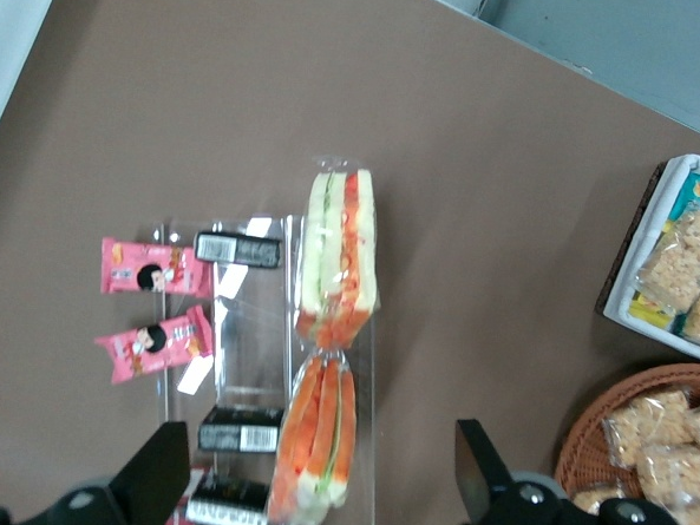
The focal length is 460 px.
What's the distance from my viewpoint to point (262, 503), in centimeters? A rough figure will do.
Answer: Somewhere near 42 centimeters.
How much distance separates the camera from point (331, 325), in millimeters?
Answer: Around 317 millimeters.
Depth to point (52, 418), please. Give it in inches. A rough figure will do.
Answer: 21 inches.
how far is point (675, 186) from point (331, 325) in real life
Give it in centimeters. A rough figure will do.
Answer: My estimate is 44 centimeters.
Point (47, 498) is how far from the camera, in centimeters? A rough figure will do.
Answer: About 55 centimeters.
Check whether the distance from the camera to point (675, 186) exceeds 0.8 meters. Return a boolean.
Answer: false
